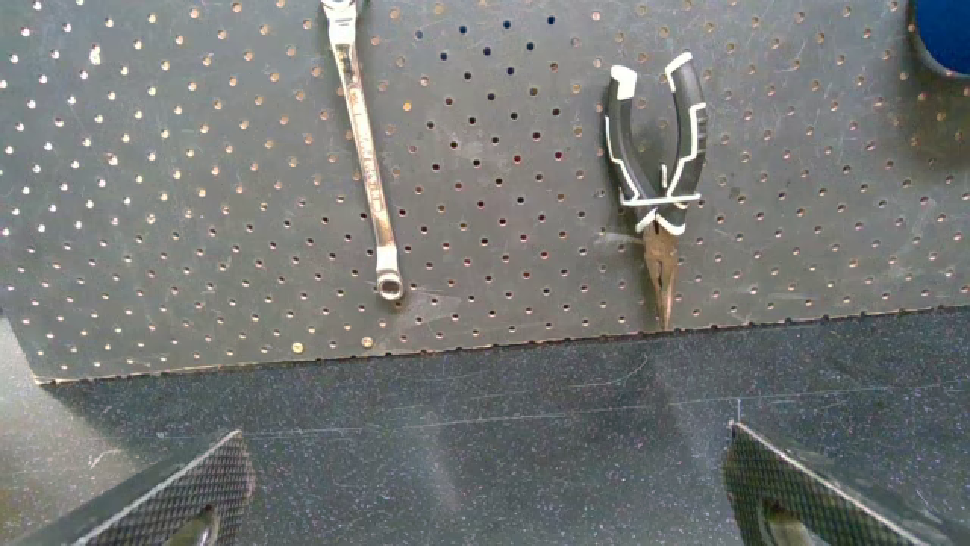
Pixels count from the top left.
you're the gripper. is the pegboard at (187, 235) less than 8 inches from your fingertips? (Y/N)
N.
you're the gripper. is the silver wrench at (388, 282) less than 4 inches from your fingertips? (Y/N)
N.
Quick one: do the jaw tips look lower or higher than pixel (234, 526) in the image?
Higher.
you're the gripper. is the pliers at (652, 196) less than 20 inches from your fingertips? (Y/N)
Y.
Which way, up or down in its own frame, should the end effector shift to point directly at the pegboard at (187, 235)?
Down.
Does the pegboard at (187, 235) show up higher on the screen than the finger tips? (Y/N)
Y.
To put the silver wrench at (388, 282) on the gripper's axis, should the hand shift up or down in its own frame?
Down.
